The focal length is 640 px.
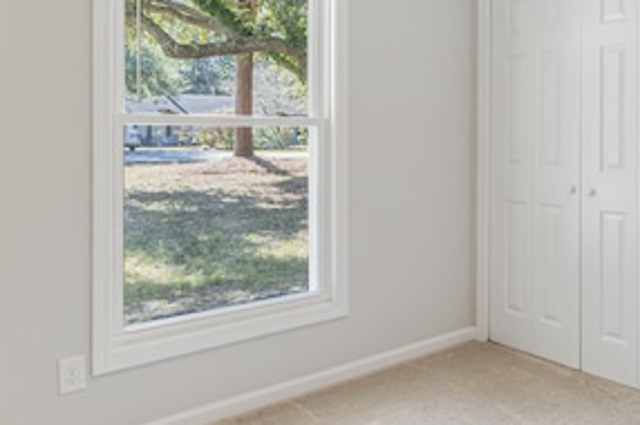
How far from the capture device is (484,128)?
3479mm

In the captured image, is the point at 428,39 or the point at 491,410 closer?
the point at 491,410

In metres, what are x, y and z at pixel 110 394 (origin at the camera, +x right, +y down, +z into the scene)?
(-0.74, 0.66, 2.65)

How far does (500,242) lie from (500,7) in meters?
1.31

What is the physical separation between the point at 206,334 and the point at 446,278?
4.44 ft

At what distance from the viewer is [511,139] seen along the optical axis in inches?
133

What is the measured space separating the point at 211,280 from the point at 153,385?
18.1 inches

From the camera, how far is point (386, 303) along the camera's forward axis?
10.9ft

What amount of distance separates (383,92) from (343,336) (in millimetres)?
1217

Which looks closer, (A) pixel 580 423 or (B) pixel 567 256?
(A) pixel 580 423

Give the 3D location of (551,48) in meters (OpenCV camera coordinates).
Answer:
(1.19, -0.84, 3.06)

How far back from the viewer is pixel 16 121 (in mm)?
2389

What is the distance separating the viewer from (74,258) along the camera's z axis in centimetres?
253

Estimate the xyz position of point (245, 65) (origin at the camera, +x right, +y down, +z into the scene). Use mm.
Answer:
(-307, -655, 2902)

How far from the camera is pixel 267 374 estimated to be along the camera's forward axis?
2986 millimetres

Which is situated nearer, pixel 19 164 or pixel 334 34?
pixel 19 164

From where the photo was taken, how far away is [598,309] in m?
2.96

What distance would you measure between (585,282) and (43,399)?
2.31 meters

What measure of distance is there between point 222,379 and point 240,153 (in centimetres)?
96

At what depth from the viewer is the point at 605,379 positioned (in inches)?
116

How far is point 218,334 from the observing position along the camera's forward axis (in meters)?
2.85
